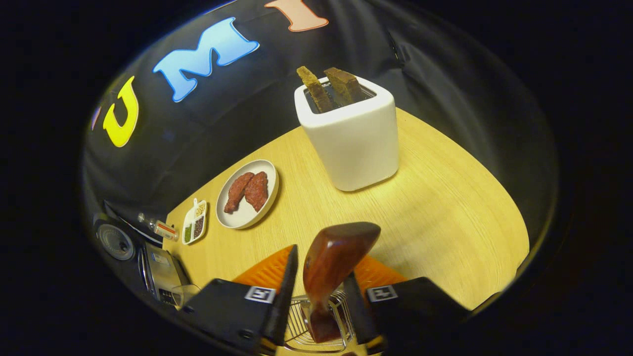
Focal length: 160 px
Prompt: Is point <309, 64> more than 20 cm from where the picture was taken? True or false?
Response: True

Prompt: camera-to-point <218, 166> minus camera-to-point <267, 269>?
Response: 45.5 cm

Prompt: What is the distance between the camera and point <329, 65>?
Response: 43.7 cm

Prompt: How far back from the lens is point <211, 184>?
Response: 49.8 cm

Prompt: Checking: how far is point <309, 64> from point <329, 65>?
Response: 7.9 cm

